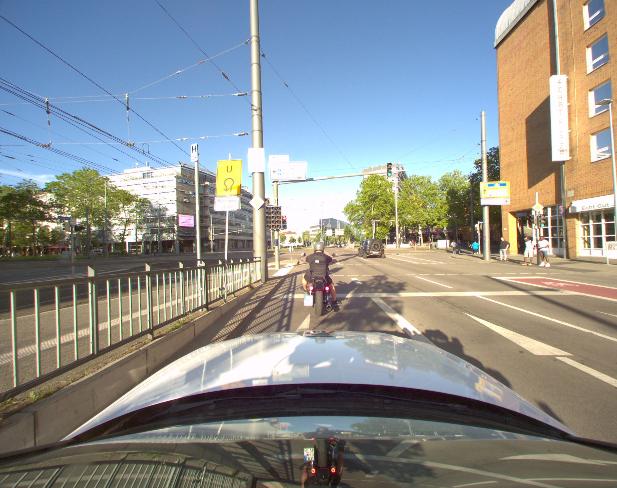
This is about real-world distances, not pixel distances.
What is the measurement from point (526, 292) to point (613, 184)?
1170 cm

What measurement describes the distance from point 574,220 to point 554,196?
92.3 inches

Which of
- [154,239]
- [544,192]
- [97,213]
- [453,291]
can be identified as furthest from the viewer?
[154,239]

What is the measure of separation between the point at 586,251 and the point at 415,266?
1132 centimetres

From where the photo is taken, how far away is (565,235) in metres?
16.0

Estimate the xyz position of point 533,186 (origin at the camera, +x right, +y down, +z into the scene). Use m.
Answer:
(17.66, -4.42, 18.49)

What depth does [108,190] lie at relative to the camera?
50.2 m

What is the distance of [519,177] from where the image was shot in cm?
1972

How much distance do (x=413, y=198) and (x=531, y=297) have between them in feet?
205

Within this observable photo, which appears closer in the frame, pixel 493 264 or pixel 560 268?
pixel 560 268

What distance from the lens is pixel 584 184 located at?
14.9m

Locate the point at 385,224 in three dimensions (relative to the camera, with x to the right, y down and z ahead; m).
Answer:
(20.43, -5.06, 65.14)

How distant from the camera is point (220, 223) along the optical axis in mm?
78117

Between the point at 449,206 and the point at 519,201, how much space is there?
27.4 metres

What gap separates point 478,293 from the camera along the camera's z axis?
681 cm

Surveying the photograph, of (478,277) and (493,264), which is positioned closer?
(478,277)

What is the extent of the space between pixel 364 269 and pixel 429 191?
55.0 metres

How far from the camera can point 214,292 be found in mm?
4917

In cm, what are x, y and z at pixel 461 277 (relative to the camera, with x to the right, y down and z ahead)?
(646, 148, 1001)

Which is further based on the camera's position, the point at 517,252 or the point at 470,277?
the point at 517,252

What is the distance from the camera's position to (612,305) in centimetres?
542

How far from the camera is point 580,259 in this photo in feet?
48.4

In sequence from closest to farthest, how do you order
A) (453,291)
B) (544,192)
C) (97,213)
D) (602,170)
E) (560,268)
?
(453,291), (560,268), (602,170), (544,192), (97,213)
